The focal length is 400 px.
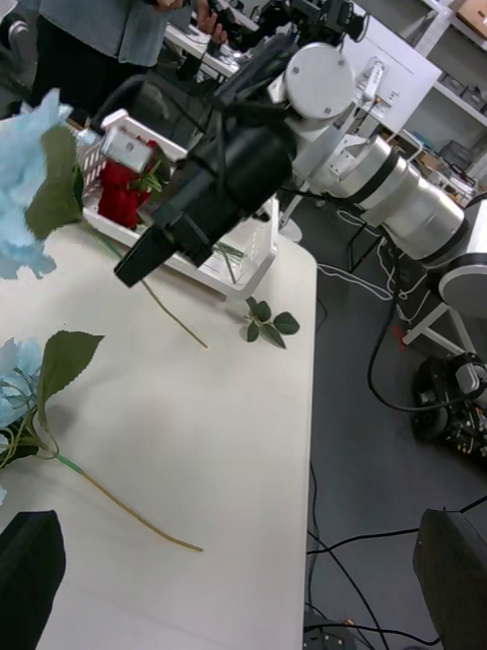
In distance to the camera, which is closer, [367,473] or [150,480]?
[150,480]

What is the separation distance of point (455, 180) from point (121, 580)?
165.49 inches

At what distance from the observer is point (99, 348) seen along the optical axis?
51.0cm

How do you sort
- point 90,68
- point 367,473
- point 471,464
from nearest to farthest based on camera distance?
1. point 90,68
2. point 367,473
3. point 471,464

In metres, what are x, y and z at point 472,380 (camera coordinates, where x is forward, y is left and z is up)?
(2.168, -1.268, -0.303)

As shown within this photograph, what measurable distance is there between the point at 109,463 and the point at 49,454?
2.34 inches

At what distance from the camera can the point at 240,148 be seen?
353 mm

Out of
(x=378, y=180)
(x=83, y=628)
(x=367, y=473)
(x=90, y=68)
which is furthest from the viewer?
(x=367, y=473)

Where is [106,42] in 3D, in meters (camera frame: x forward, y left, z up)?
(1.076, 0.370, 0.775)

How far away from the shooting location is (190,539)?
1.324 feet

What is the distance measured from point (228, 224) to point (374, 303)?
281.3 cm

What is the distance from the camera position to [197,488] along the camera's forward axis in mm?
447

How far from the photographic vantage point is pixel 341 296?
9.215 feet

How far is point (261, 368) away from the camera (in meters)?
0.644

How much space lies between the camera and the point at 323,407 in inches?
73.44

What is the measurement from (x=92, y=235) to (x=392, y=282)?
10.616 feet

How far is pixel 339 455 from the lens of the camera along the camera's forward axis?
1.701 metres

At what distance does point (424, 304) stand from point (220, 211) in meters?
3.397

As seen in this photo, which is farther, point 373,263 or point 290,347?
point 373,263

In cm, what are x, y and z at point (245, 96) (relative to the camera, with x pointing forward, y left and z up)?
(36.0, -0.3, 20.8)

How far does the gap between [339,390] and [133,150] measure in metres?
1.845

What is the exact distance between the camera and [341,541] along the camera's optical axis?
140.7 cm

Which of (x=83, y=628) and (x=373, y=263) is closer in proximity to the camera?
(x=83, y=628)
